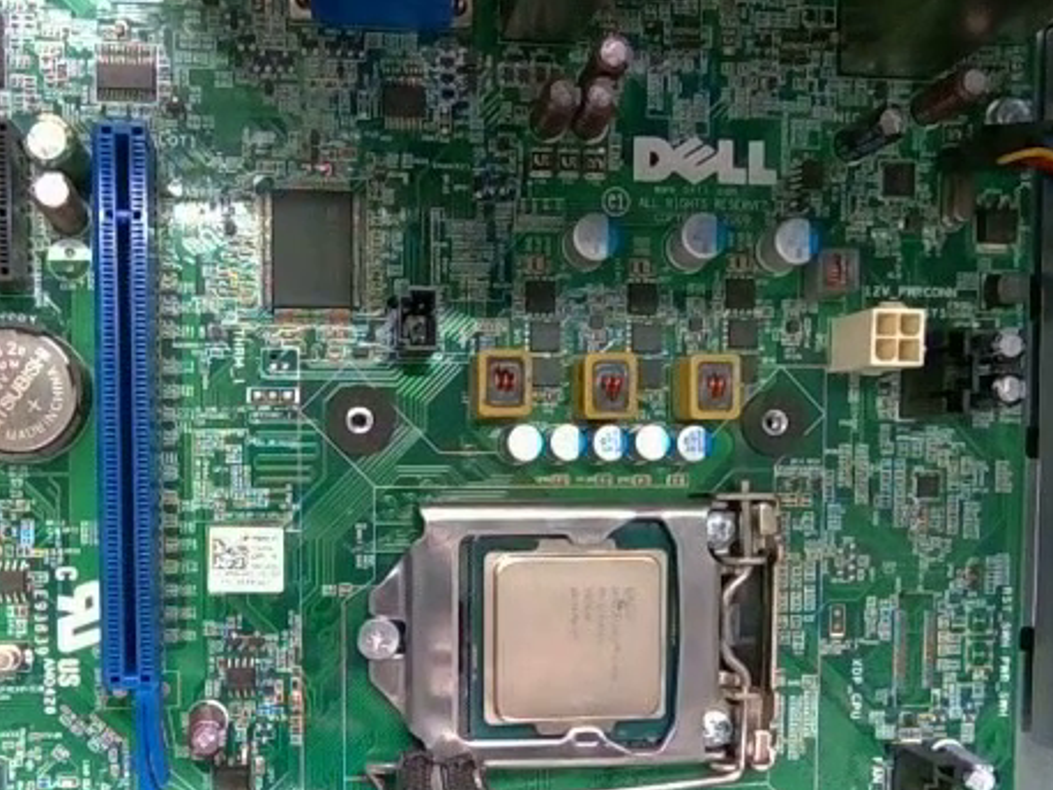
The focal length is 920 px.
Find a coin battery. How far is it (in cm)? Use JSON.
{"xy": [14, 390], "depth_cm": 14.6}
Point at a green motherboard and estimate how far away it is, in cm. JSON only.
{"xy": [358, 238], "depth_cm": 15.6}
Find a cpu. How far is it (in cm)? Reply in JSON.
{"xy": [574, 639], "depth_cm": 15.8}
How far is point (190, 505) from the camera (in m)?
0.156
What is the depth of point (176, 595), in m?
0.157
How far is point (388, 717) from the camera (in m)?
0.161
